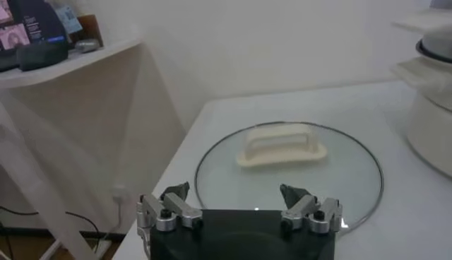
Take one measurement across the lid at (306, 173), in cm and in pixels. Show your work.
True span ~ 28.8 cm
Edge pixels: (204, 156), (383, 186)
Apparent span = sqrt((383 - 204)**2 + (186 - 156)**2) = 181 px
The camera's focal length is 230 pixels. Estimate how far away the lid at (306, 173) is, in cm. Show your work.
Depth = focal length * true span / apparent span = 230 * 28.8 / 181 = 36.6 cm
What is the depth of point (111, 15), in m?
0.64
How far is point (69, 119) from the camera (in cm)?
84.2
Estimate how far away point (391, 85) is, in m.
0.55
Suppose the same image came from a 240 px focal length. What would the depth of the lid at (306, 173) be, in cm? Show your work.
Depth = focal length * true span / apparent span = 240 * 28.8 / 181 = 38.2 cm
